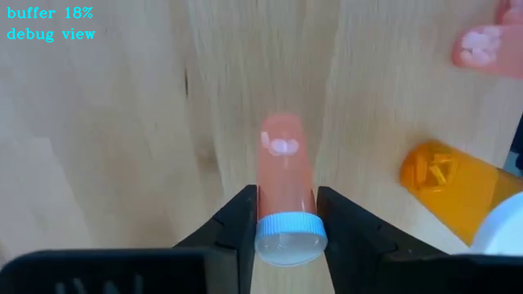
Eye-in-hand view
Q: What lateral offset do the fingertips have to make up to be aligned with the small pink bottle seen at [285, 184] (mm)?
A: Left: 2 millimetres
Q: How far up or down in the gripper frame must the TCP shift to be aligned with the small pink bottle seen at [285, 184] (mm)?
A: Up: 10 millimetres
